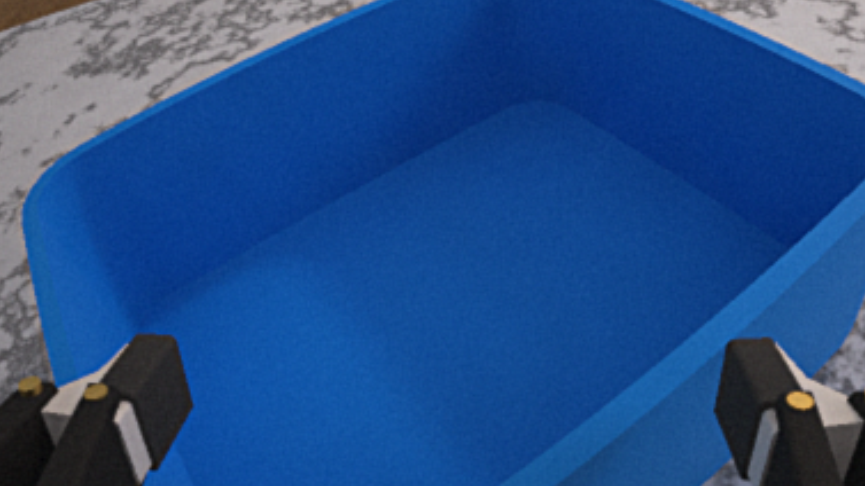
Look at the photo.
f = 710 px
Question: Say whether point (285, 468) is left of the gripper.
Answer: Yes.

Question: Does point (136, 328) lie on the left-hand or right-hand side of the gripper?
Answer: Left.

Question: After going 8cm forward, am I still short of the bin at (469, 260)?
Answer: Yes.

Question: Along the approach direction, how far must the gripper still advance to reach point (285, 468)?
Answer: 6.5cm.

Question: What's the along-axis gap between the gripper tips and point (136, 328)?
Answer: 12.6cm.

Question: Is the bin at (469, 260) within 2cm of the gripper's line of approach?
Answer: No.

